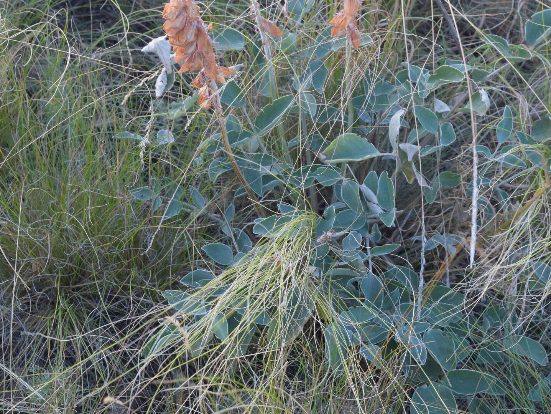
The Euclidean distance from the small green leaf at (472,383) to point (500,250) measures 11.7 centimetres.
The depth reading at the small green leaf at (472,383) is 68.3 centimetres.
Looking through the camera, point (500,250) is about 74.5 centimetres away.
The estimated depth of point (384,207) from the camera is 69.1 centimetres.
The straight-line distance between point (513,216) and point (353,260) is 13.1 centimetres.
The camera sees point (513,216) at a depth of 70.6 centimetres.
